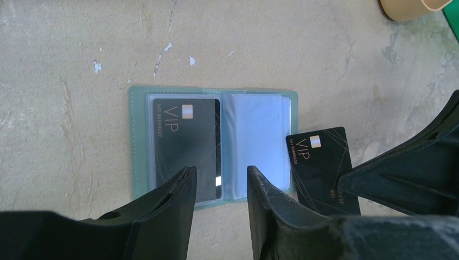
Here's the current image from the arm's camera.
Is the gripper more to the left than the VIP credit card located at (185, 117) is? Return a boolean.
false

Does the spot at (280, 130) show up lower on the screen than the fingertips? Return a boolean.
false

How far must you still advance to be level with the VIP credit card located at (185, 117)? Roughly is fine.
5 cm

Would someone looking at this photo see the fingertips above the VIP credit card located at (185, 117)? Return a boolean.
false

